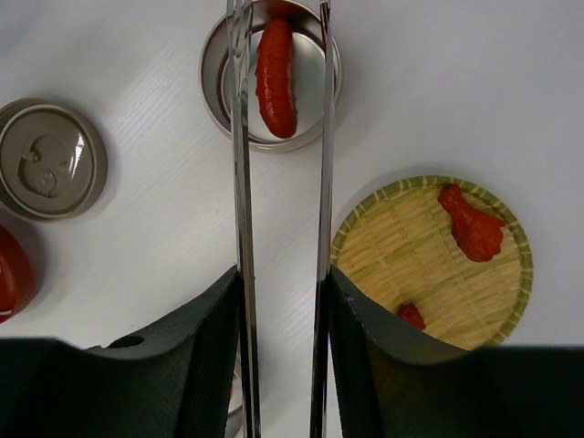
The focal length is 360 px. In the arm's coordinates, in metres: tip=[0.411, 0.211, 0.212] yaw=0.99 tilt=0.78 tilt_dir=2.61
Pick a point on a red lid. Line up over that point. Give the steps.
Red lid: at (16, 277)
Spot straight below the gripper: (295, 224)
Gap right in the image ≈ -0.257 m
Gap up in the image ≈ -0.051 m
Image right, in the arm's axes = (cos(yaw), sin(yaw)) = (cos(0.99), sin(0.99)) = (0.549, 0.836)
Image up, in the arm's axes = (-sin(yaw), cos(yaw)) = (-0.836, 0.549)
Move = gap right · image right + gap up · image up = -0.257 · (0.549, 0.836) + (-0.051) · (-0.836, 0.549) = (-0.098, -0.243) m
Target = tip + move = (0.411, 0.211) + (-0.098, -0.243) = (0.313, -0.032) m
Length of the move = √((-0.098)² + (-0.243)²) = 0.262 m
Lined up before the move (within 0.02 m)? 0.262 ≥ 0.02, so no
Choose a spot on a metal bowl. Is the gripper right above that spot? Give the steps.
Metal bowl: at (308, 52)
Spot straight below the gripper: (295, 224)
Gap right in the image ≈ 0.011 m
Gap up in the image ≈ 0.152 m
Image right, in the arm's axes = (cos(yaw), sin(yaw)) = (cos(0.99), sin(0.99)) = (0.549, 0.836)
Image up, in the arm's axes = (-sin(yaw), cos(yaw)) = (-0.836, 0.549)
Move = gap right · image right + gap up · image up = 0.011 · (0.549, 0.836) + 0.152 · (-0.836, 0.549) = (-0.121, 0.093) m
Target = tip + move = (0.411, 0.211) + (-0.121, 0.093) = (0.290, 0.304) m
Length of the move = √((-0.121)² + 0.093²) = 0.153 m
Lined up (within 0.02 m)? 0.153 ≥ 0.02, so no
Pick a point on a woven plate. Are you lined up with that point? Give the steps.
Woven plate: at (394, 245)
Spot straight below the gripper: (295, 224)
Gap right in the image ≈ 0.090 m
Gap up in the image ≈ -0.016 m
Image right, in the arm's axes = (cos(yaw), sin(yaw)) = (cos(0.99), sin(0.99)) = (0.549, 0.836)
Image up, in the arm's axes = (-sin(yaw), cos(yaw)) = (-0.836, 0.549)
Move = gap right · image right + gap up · image up = 0.090 · (0.549, 0.836) + (-0.016) · (-0.836, 0.549) = (0.063, 0.066) m
Target = tip + move = (0.411, 0.211) + (0.063, 0.066) = (0.474, 0.277) m
Length of the move = √(0.063² + 0.066²) = 0.091 m
Lined up (within 0.02 m)? 0.091 ≥ 0.02, so no
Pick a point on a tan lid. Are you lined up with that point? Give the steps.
Tan lid: at (53, 159)
Spot straight below the gripper: (295, 224)
Gap right in the image ≈ -0.234 m
Gap up in the image ≈ 0.060 m
Image right, in the arm's axes = (cos(yaw), sin(yaw)) = (cos(0.99), sin(0.99)) = (0.549, 0.836)
Image up, in the arm's axes = (-sin(yaw), cos(yaw)) = (-0.836, 0.549)
Move = gap right · image right + gap up · image up = -0.234 · (0.549, 0.836) + 0.060 · (-0.836, 0.549) = (-0.179, -0.163) m
Target = tip + move = (0.411, 0.211) + (-0.179, -0.163) = (0.232, 0.048) m
Length of the move = √((-0.179)² + (-0.163)²) = 0.242 m
Lined up (within 0.02 m)? 0.242 ≥ 0.02, so no
